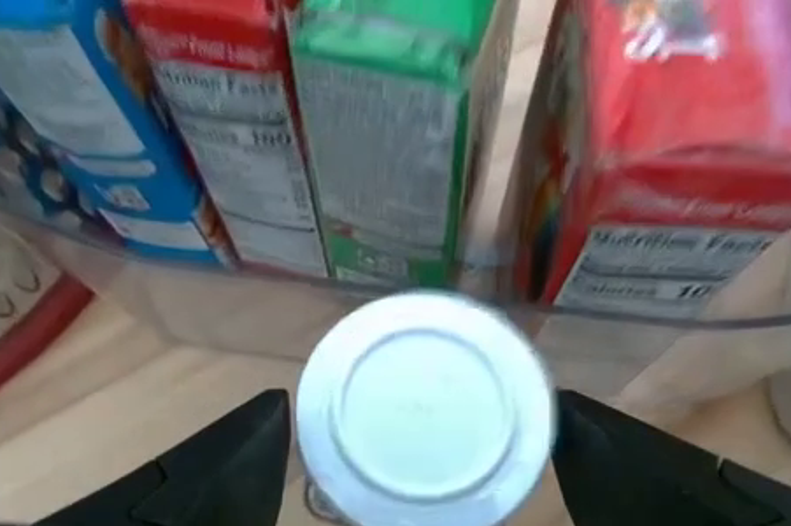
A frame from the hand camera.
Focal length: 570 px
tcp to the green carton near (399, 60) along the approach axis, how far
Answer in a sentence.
The forward offset of the green carton near (399, 60) from the gripper's fingertips along the gripper's pointing direction is 24 mm.

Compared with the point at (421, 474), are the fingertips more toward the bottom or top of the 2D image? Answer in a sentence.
The fingertips are closer to the top edge than the point at (421, 474).

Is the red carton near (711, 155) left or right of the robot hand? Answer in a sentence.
Measured against the claw, the red carton near (711, 155) lies right.

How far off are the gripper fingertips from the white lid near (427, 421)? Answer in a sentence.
The gap between the jaw tips and the white lid near (427, 421) is about 13 mm.

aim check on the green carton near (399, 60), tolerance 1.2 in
No.

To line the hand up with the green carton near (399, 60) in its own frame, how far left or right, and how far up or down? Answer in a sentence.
To line the gripper up with the green carton near (399, 60) in its own frame, it should move 5 mm to the left and 65 mm up.

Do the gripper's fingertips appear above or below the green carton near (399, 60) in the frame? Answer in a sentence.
In the frame, the gripper's fingertips are below the green carton near (399, 60).

